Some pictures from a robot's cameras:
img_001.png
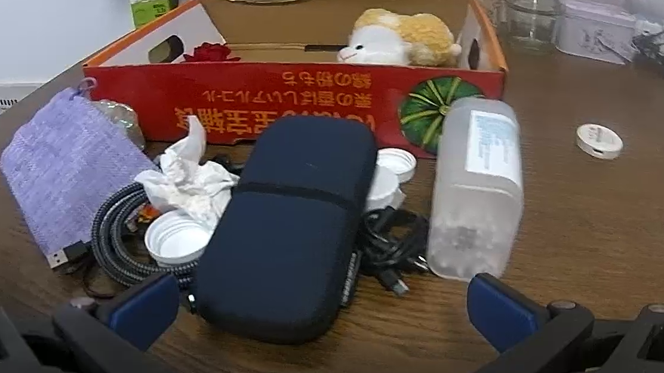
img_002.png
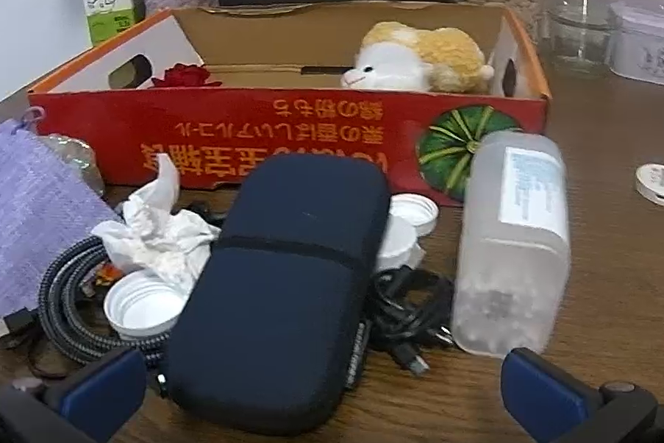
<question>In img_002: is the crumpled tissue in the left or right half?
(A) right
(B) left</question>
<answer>B</answer>
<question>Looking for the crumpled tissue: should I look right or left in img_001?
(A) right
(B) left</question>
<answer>B</answer>
